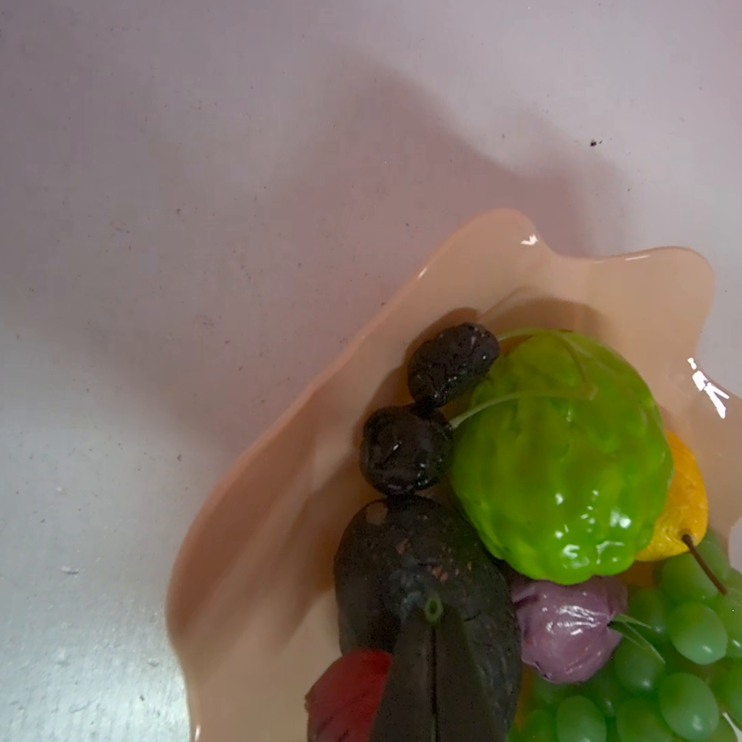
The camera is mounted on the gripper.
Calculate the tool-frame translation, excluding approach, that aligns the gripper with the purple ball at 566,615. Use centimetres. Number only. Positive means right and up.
(5.1, -6.0)
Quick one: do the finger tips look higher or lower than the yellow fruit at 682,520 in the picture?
lower
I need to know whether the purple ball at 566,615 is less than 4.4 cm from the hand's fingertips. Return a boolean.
false
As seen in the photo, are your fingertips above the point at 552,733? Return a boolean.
true
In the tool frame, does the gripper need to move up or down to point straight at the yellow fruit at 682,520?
down
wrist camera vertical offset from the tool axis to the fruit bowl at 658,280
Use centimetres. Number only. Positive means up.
4.0
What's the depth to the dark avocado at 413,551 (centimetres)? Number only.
12.9
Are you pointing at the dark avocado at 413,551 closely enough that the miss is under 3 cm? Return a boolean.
true
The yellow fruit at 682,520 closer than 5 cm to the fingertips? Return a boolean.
false
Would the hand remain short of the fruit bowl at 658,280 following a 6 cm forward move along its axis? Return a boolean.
true
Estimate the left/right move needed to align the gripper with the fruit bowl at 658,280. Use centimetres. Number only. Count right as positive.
8.6
